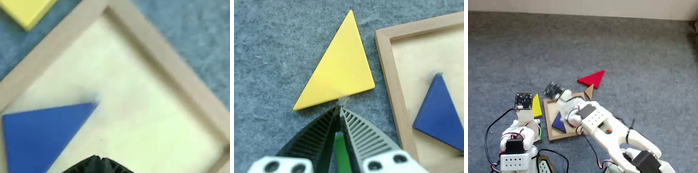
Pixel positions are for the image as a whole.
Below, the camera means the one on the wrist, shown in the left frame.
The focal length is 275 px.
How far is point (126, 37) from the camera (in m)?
0.144
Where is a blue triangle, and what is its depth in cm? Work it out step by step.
Location: (41, 139)
Edge pixels: (3, 116), (56, 158)
Size in the image = √((56 - 3)² + (158 - 116)²) = 68 px
Actual size ≈ 3.4 cm
Distance = focal length · actual size / size in the image = 275 · 3.4 / 68 = 13.8 cm
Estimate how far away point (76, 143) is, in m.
0.146
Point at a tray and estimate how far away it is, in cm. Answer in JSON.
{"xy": [172, 56], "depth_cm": 14.4}
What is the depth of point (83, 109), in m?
0.142
